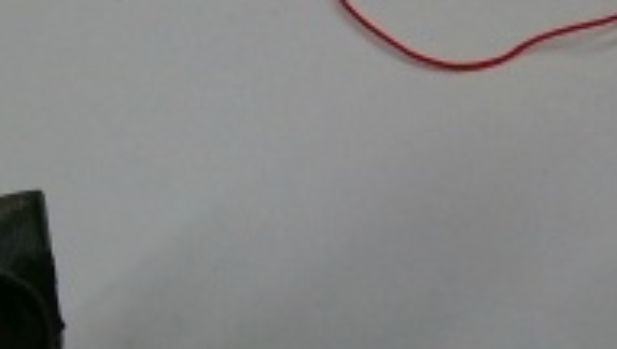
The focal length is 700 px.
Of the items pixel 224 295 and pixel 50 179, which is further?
pixel 50 179

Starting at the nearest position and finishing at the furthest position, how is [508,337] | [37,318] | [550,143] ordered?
1. [37,318]
2. [508,337]
3. [550,143]

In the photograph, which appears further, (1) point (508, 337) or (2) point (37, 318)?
(1) point (508, 337)

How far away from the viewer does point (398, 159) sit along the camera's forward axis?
162mm

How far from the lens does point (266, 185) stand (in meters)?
0.162

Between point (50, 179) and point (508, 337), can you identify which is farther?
point (50, 179)

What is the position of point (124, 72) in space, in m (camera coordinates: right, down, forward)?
(-0.048, -0.026, 0.187)

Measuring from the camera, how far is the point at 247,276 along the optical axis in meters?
0.149

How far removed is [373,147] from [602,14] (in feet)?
0.239

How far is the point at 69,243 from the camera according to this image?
0.520ft

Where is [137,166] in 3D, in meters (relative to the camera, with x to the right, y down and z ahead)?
(-0.040, -0.002, 0.169)

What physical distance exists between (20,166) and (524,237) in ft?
0.392

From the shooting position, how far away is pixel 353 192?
0.158 meters

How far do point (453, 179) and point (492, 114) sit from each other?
21mm

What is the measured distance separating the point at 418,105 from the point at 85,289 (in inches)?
3.44

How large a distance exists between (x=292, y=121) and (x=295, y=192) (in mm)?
21

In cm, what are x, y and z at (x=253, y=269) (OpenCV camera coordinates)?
(-1.2, 2.1, 15.0)

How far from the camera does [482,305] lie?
13.9cm

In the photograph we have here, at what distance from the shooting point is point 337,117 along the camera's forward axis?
171 mm

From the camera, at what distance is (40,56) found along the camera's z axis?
0.636 ft

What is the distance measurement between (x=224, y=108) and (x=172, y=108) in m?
0.013

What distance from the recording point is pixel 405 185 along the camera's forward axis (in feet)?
0.517

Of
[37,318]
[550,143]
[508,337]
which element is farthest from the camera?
[550,143]
